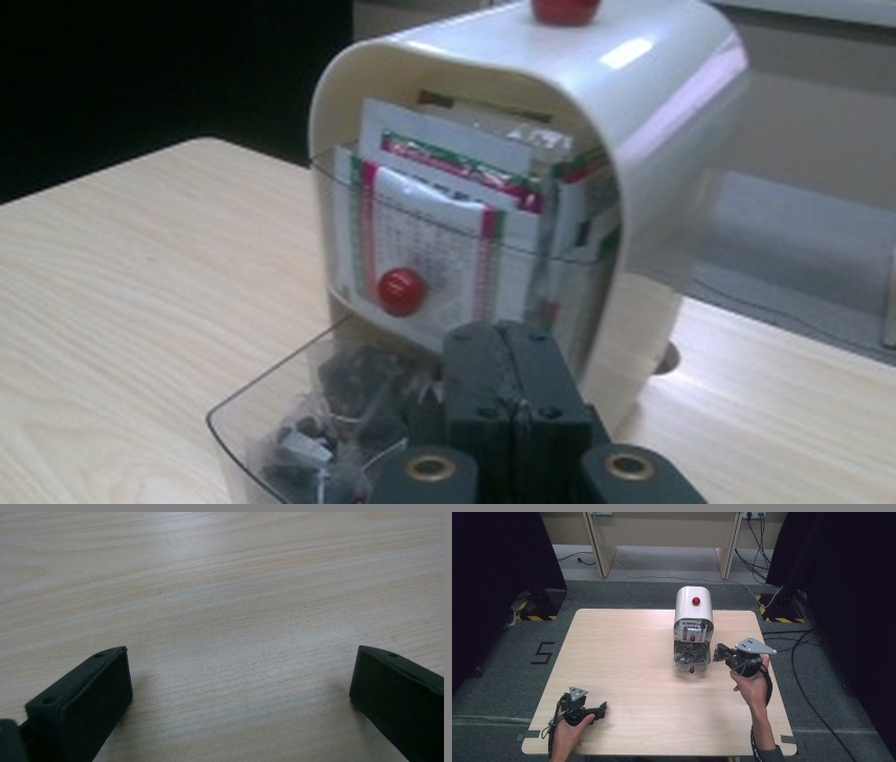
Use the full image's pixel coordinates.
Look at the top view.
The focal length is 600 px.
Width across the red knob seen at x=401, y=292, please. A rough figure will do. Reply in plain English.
Somewhere near 17 millimetres.
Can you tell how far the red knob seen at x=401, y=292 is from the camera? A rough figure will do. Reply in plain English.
Its depth is about 202 millimetres.
